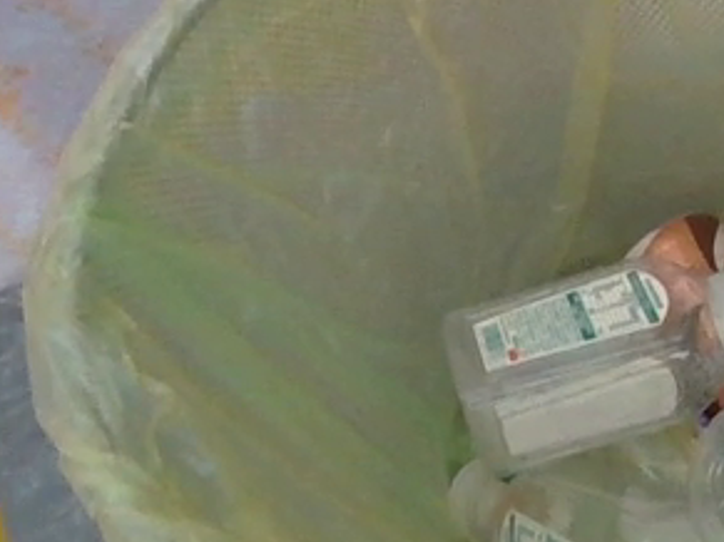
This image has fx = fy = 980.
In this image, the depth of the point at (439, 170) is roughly 407 mm.
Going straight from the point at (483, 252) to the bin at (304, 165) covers 130 mm.
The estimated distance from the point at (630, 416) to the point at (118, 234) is 218 mm.
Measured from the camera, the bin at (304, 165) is 357 mm away.
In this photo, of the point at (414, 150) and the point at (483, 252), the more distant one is the point at (483, 252).
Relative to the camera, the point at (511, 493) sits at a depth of 437 mm.
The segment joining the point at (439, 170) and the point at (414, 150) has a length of 20 mm.
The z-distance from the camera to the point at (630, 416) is 390 mm.
